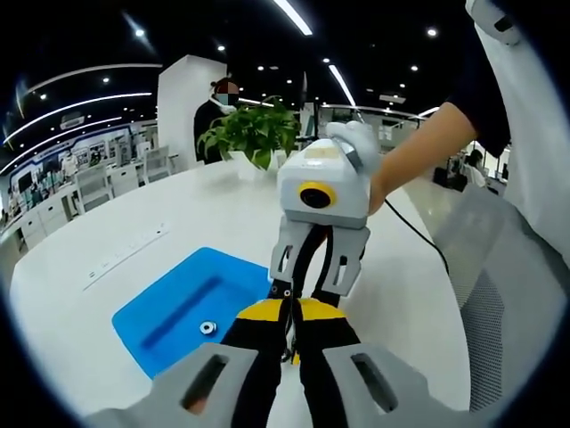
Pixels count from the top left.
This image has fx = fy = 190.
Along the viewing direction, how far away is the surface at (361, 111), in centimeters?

Roughly 485.6 centimeters from the viewpoint.

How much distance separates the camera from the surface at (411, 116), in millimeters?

Somewhere near 4408 millimeters.

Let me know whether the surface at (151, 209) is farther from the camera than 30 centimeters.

Yes.

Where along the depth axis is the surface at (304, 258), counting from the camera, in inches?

I'd say 6.6 inches.

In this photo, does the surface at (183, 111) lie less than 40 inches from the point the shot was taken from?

No.

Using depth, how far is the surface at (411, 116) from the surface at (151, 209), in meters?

About 6.580 meters, straight-line.

